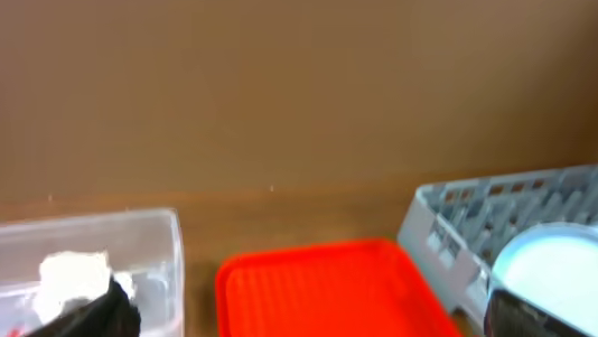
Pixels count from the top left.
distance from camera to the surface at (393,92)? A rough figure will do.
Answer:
~669 mm
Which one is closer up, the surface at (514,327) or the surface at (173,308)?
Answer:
The surface at (514,327)
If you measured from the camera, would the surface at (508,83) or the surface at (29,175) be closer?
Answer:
The surface at (29,175)
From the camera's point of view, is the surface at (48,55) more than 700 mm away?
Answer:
Nope
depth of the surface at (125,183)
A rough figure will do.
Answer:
~647 mm
